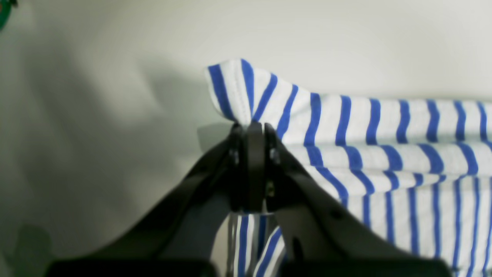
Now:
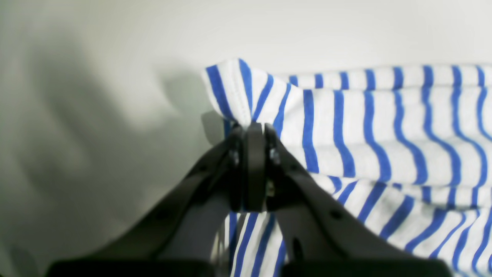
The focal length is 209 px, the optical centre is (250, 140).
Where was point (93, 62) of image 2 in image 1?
[118, 117]
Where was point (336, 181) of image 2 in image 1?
hidden
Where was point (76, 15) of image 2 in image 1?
[106, 74]
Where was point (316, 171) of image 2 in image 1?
hidden
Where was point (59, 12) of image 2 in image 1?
[89, 68]
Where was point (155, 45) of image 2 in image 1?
[177, 107]
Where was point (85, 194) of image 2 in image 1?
[98, 239]
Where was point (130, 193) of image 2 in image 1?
hidden
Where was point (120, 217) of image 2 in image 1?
hidden
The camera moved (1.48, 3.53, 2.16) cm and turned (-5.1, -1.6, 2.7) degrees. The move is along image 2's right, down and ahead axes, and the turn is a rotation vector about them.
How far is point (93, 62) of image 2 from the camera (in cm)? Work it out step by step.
Same point in image 1: (118, 117)
Lens distortion: small
With the camera's turn undone = (118, 117) rotated by (5.1, 1.6, -2.7) degrees = (123, 105)
Parallax in y = 105 - 62 = 43 px
Pixels from centre = 105 - 140 = -35 px
Depth = (focal length × move down - pixels from centre × move ahead) / parallax = (209 × 3.53 - (-35) × 2.16) / 43 = (737.77 - (-75.6)) / 43 = 813.37 / 43 = 18.9 cm
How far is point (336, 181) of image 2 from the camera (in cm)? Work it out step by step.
Same point in image 1: hidden, so can't triangulate
Depth by eye ≈ 14.3 cm
